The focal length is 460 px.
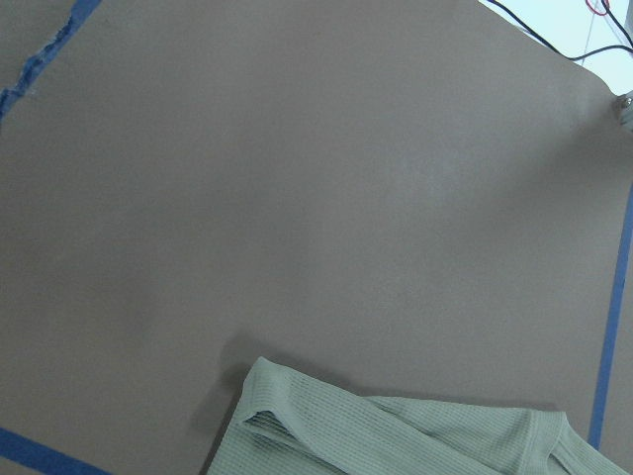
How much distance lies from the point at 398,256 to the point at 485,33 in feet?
0.68

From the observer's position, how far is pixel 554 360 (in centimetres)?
30.1

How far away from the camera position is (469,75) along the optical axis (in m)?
0.34

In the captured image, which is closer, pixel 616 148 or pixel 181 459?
pixel 181 459

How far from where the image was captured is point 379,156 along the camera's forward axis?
0.977ft

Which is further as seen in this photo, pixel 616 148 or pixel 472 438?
pixel 616 148

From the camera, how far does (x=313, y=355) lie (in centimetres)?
25.1

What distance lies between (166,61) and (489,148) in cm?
22.3

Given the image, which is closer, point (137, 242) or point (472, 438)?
point (137, 242)

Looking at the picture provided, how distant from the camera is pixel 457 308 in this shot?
0.942 ft

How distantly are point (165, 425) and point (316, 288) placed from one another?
103mm

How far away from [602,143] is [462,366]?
0.759ft

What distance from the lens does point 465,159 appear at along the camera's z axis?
320 millimetres

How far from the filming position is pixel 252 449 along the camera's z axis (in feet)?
0.75

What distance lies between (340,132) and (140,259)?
0.14 m

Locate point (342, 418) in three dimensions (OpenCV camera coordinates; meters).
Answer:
(0.014, 0.095, 0.245)

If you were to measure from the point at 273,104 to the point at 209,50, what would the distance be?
49 millimetres

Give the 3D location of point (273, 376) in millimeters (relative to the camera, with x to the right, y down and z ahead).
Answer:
(-22, 70, 236)

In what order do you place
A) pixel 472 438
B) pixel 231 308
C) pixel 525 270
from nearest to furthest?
pixel 231 308, pixel 472 438, pixel 525 270

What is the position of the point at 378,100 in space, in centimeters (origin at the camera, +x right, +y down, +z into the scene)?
(4.1, -9.4, 31.0)

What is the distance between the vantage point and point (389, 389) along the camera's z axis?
260mm

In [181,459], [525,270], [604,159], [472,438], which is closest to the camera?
[181,459]

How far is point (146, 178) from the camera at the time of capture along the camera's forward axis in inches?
9.68
